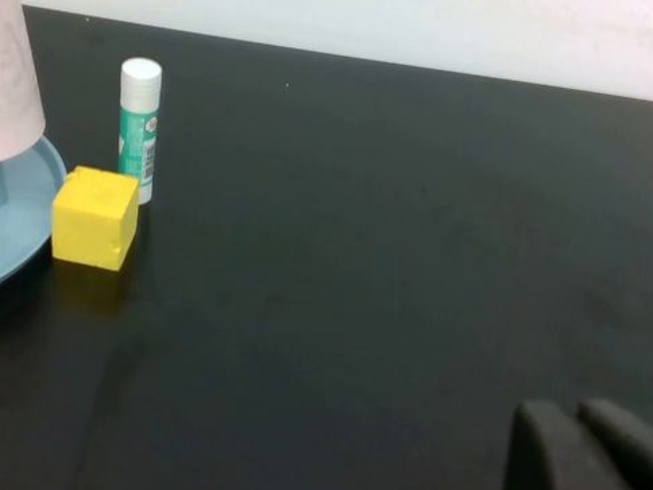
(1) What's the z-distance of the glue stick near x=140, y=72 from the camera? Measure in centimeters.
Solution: 38.3 cm
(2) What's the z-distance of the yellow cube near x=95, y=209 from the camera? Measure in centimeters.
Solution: 36.6 cm
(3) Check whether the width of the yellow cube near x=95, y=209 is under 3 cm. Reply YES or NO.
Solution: NO
